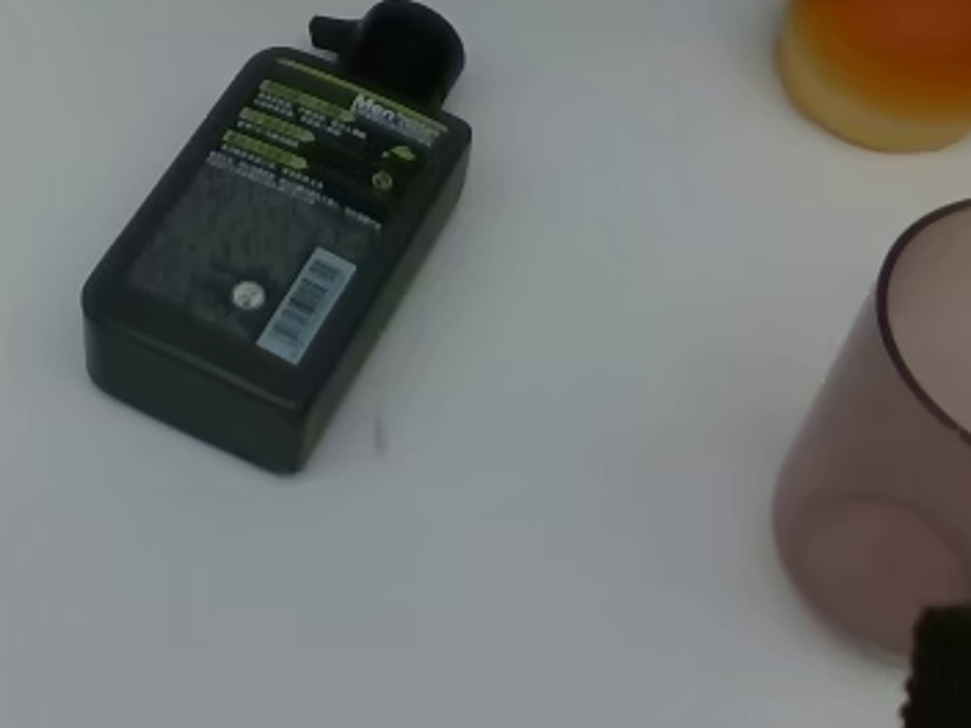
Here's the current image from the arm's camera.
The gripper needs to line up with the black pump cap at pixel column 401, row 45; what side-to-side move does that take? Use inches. Roughly 0.9 inches to the right.
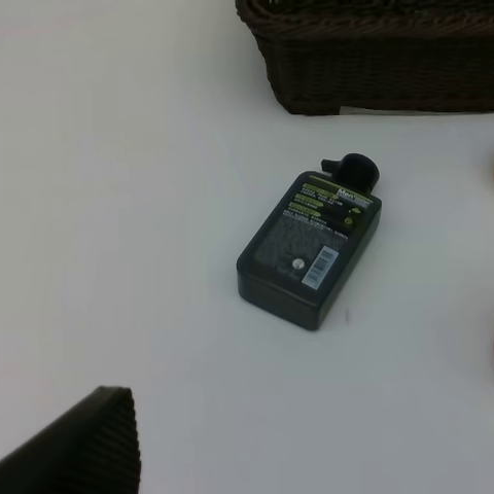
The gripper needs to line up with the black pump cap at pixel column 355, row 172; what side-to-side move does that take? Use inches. Roughly 0.9 inches to the right.
